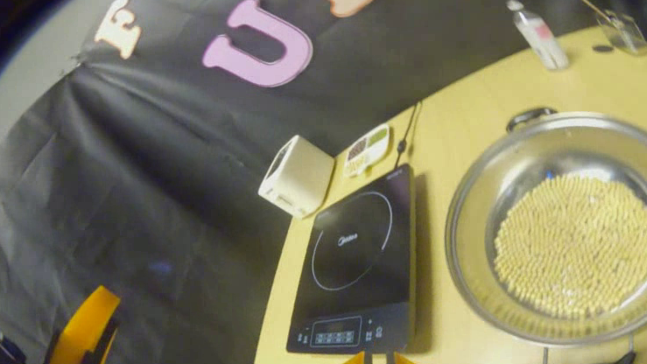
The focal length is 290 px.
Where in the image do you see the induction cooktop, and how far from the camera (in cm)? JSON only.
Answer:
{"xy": [359, 264], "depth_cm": 40.2}

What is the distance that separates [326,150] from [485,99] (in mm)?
550

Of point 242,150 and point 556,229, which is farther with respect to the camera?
point 242,150

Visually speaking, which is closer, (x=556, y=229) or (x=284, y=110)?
(x=556, y=229)

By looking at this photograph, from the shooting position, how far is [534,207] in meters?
0.276

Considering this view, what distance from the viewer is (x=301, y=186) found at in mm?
754

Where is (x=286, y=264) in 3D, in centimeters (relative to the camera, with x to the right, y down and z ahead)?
(-10.3, 24.4, 72.0)

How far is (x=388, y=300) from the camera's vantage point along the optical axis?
1.011 feet

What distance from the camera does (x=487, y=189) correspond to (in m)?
0.310

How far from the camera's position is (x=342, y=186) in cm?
74.6

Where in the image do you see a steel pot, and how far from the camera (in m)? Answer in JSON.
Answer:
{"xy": [573, 226], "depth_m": 0.217}

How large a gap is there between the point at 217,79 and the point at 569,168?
92.0 cm

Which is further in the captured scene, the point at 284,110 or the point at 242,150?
the point at 242,150

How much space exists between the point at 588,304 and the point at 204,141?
1.178 meters

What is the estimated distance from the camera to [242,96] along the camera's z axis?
84.7 centimetres

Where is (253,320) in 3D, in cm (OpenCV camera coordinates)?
(-25.4, 50.4, 81.8)

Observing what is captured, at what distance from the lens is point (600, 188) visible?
8.19 inches

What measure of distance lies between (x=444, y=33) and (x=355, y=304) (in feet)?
2.253

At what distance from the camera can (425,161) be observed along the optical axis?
530 mm
